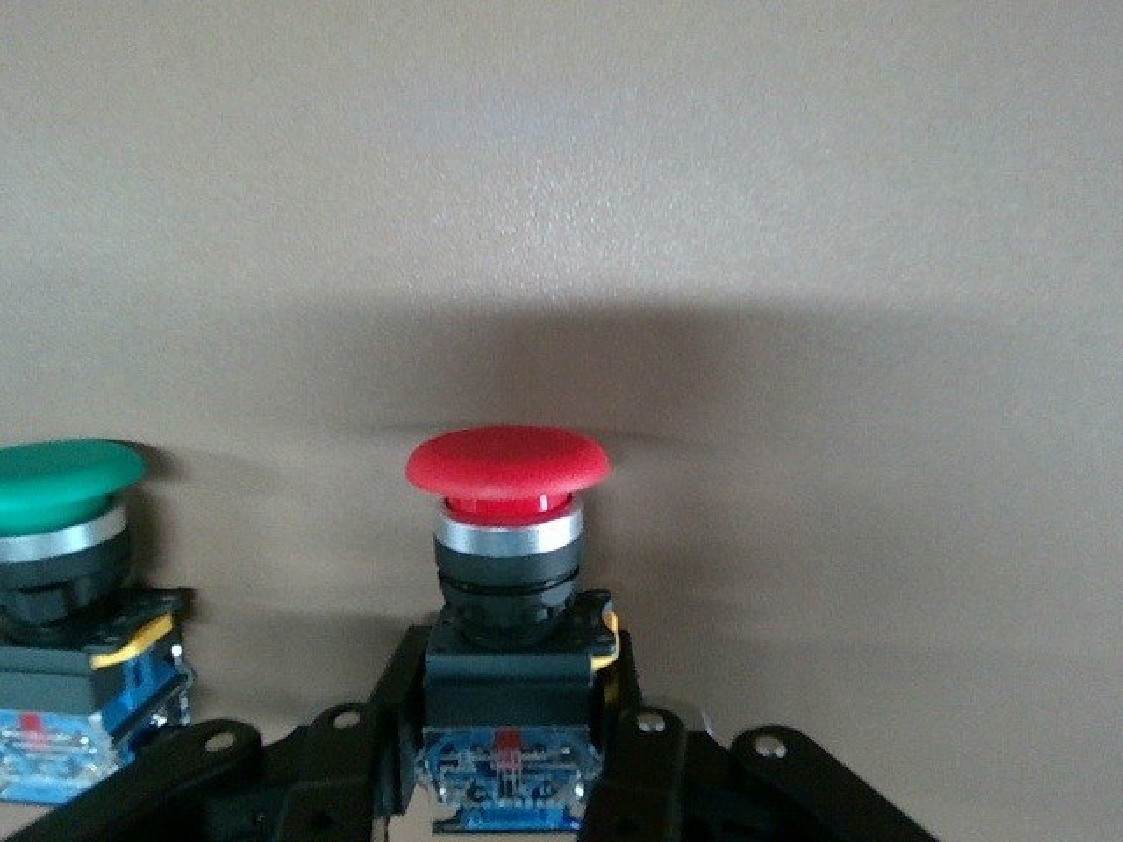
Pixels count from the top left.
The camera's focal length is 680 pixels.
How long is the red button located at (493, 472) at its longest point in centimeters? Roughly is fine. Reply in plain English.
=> From one end to the other, the red button located at (493, 472) is roughly 4 centimeters.
